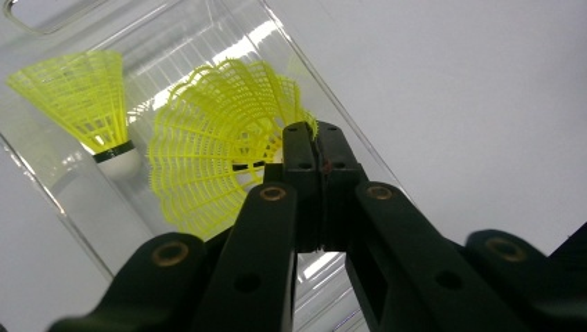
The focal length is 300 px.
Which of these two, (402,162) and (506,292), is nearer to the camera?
(506,292)

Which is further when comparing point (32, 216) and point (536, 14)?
point (536, 14)

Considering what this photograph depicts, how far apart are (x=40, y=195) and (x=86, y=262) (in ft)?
0.192

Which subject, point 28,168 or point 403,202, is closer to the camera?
point 403,202

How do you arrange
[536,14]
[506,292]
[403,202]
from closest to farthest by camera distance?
[506,292] → [403,202] → [536,14]

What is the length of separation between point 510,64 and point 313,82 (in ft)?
0.590

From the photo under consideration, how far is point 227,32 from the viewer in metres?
0.237

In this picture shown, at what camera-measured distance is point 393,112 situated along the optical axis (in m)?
0.250

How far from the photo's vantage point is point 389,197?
3.10 inches

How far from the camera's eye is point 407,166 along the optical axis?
0.249 metres

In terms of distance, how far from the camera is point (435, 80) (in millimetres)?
256

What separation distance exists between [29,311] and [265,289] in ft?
0.842

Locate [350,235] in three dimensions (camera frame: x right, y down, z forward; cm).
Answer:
(1.7, 2.0, 8.7)

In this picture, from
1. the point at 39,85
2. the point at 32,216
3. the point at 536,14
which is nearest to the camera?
the point at 39,85

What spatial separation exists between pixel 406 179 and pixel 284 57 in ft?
0.463

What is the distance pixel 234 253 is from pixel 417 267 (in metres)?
0.035

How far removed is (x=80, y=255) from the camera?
0.218 m

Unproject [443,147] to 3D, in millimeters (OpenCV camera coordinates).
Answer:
(129, -16, 254)

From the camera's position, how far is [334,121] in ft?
0.801

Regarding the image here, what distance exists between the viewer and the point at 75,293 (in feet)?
0.710

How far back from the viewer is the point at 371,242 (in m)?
0.070

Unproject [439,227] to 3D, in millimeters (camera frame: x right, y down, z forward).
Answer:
(124, 52, 250)

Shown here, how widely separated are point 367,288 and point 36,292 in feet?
0.825
